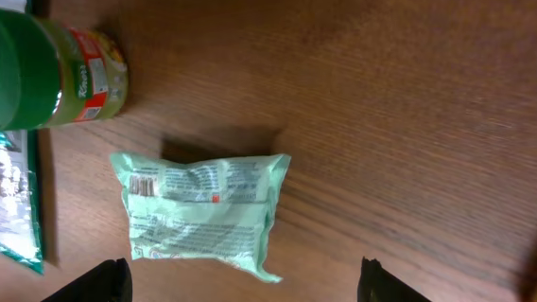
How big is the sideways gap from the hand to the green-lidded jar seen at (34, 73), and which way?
Left 11 centimeters.
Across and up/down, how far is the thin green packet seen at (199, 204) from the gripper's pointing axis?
Left 2 centimeters, down 3 centimeters.
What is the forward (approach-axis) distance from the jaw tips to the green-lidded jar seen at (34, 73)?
About 9 centimeters.
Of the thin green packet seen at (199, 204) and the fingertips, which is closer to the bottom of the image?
The fingertips.
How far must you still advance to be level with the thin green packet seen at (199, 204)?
About 9 centimeters.
